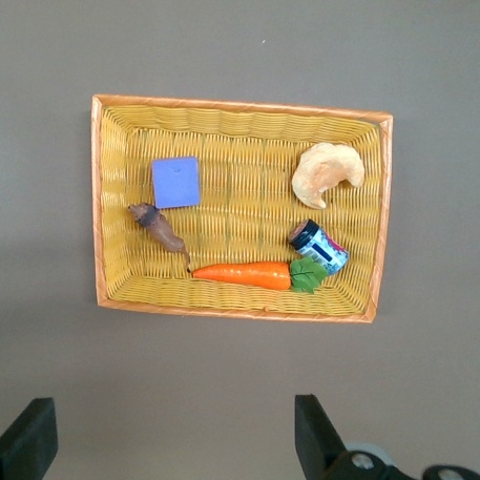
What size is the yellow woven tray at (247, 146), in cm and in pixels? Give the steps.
True span: about 39.6 cm
Edges: (94, 201), (387, 218)
Span in the image = sqrt((387 - 94)^2 + (218 - 201)^2) = 293 px
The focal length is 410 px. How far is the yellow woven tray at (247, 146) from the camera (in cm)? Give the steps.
Distance = focal length * true span / span in the image = 410 * 39.6 / 293 = 55.4 cm
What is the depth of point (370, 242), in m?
0.571
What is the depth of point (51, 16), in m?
0.564
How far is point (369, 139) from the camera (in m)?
0.550
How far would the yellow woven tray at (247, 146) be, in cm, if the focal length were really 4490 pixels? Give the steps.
Distance = focal length * true span / span in the image = 4490 * 39.6 / 293 = 606.8 cm
